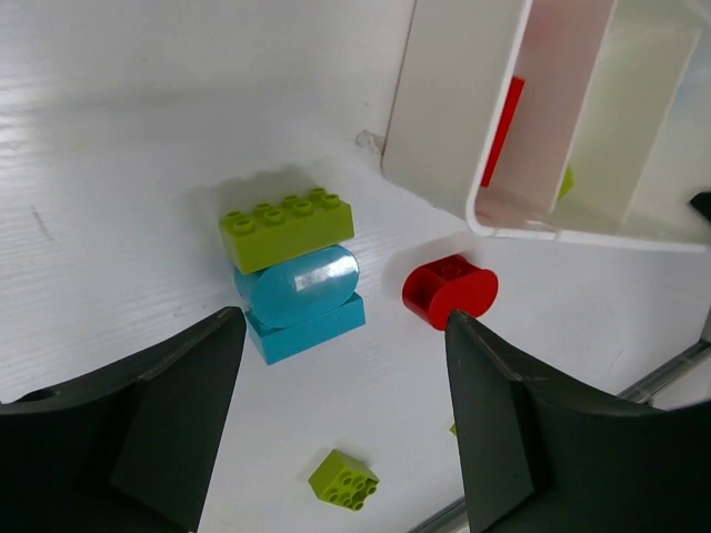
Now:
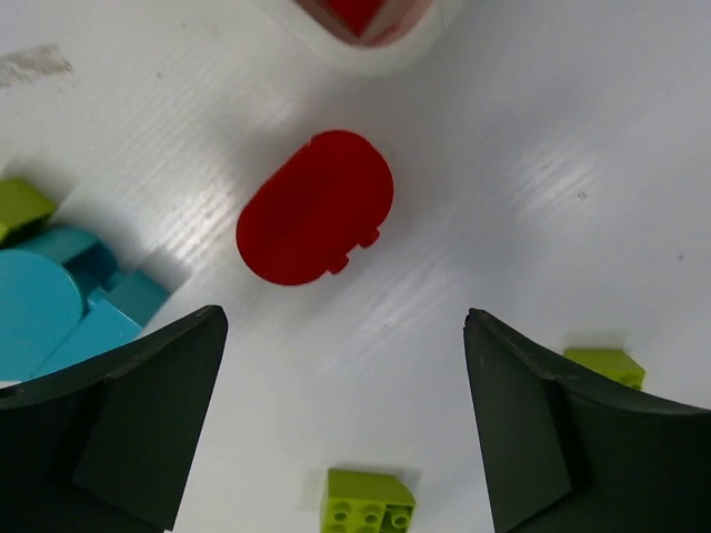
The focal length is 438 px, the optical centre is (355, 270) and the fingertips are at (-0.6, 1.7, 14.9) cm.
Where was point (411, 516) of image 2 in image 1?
[372, 489]
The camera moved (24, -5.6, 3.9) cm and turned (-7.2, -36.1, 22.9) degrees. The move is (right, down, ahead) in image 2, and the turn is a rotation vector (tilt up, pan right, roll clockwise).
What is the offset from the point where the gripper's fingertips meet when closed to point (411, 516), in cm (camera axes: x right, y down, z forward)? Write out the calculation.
Match in image 1: (372, 489)
Lens distortion: small
Corrected for the turn = (372, 489) rotated by (7.2, 36.1, -22.9) degrees = (793, 389)
Parallax in x = 793 - 411 = 382 px
Pixels from centre = 793 - 355 = 438 px
Depth = (focal length · move right - pixels from centre · move ahead) / parallax = (438 · 24 - 438 · 3.9) / 382 = (10512 - 1708.2) / 382 = 8803.8 / 382 = 23.0 cm
Right of the camera ≈ 3.0 cm
Down from the camera ≈ 13.1 cm
Offset = (right, down, depth) - fingertips = (3.0, 13.1, 23.0) - (-0.6, 1.7, 14.9) = (3.6, 11.4, 8.1) cm
Between the fingers? no
